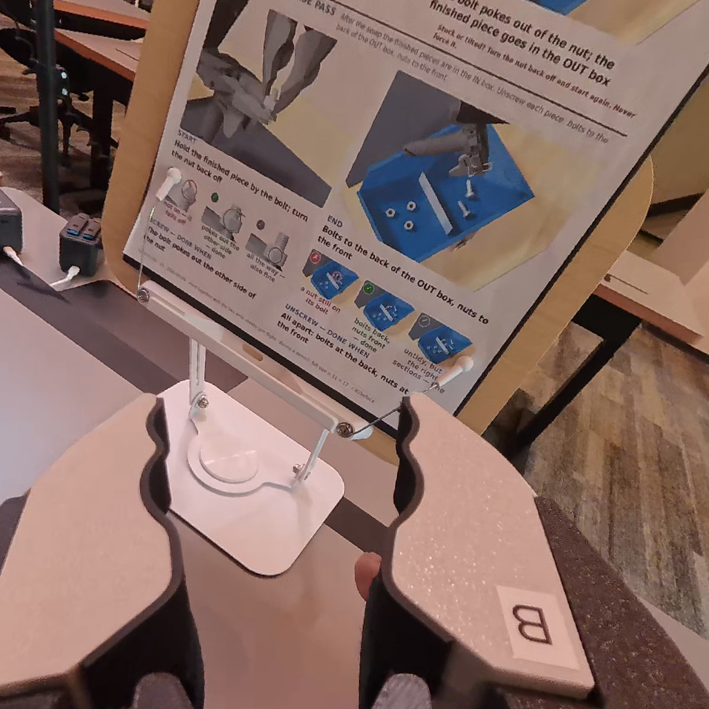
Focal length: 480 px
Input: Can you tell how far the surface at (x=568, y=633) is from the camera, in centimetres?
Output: 6.6 centimetres
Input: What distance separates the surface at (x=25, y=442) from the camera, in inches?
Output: 15.3 inches
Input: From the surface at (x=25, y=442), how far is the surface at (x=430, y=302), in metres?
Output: 0.366 metres
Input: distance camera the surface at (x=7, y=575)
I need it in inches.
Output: 2.5 inches
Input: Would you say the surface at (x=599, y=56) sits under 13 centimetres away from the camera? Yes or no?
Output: no
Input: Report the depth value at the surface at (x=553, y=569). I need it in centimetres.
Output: 7.6 centimetres
